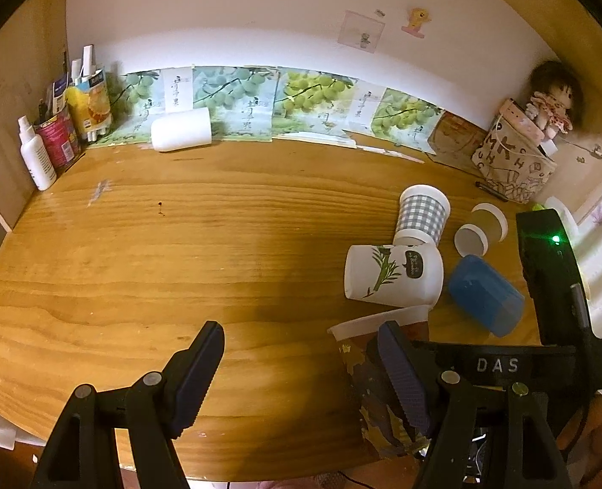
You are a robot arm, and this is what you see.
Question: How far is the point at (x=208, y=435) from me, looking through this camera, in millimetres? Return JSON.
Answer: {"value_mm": 161}

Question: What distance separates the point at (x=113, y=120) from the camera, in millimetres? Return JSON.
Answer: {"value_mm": 384}

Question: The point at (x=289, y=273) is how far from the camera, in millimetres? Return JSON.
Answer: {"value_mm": 268}

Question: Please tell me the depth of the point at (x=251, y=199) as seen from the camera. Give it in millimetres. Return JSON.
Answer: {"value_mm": 320}

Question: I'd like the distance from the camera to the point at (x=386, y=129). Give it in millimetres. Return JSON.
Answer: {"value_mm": 516}

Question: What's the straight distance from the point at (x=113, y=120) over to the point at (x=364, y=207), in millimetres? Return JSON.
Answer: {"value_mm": 508}

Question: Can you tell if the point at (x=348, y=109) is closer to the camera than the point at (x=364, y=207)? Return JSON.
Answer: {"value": false}

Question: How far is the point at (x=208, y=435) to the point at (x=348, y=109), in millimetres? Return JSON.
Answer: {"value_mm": 560}

